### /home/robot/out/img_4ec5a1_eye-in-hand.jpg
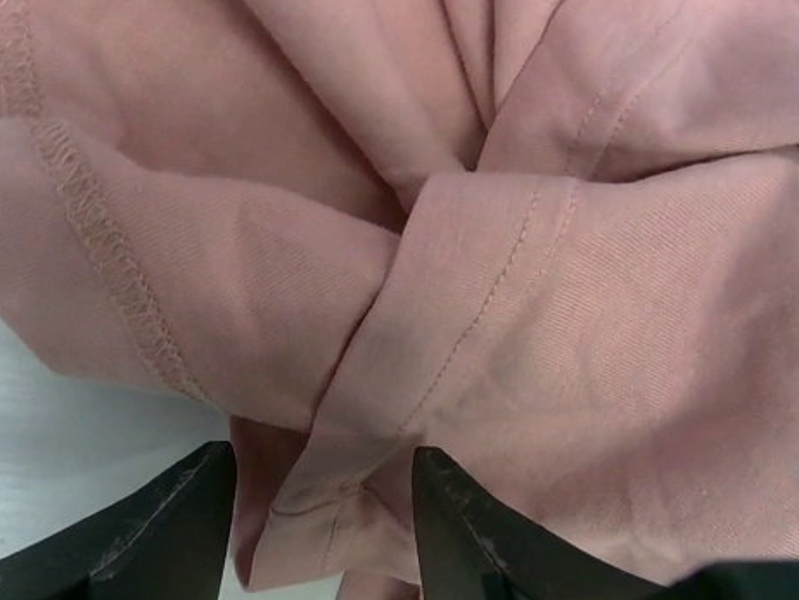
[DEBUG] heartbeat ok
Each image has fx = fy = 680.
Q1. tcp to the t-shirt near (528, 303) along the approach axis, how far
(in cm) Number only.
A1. 0.9

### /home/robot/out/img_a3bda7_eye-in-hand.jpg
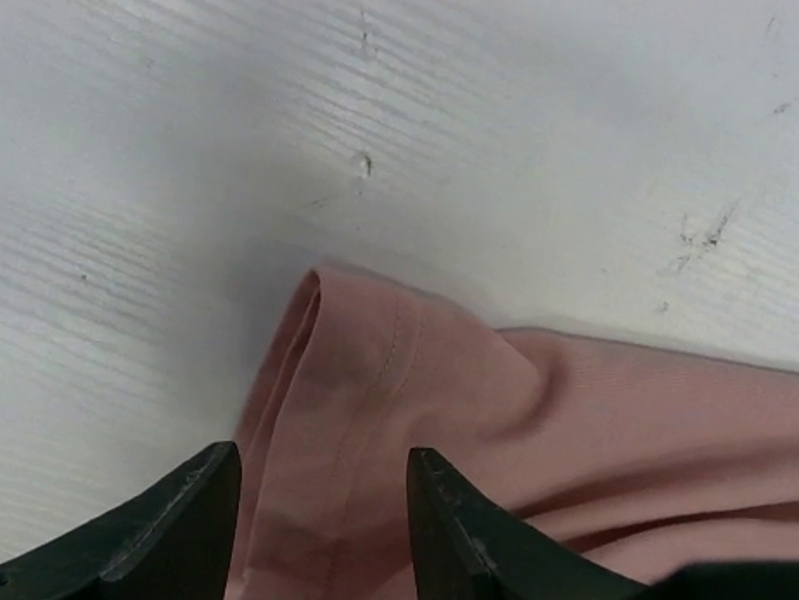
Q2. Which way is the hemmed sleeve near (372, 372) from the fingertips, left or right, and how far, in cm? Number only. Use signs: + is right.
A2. 1.2

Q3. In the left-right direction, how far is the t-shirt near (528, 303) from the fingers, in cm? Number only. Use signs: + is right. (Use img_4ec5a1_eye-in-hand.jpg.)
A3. 3.9

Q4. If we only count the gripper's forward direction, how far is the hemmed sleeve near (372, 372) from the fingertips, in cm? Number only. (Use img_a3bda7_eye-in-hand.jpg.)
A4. 3.0

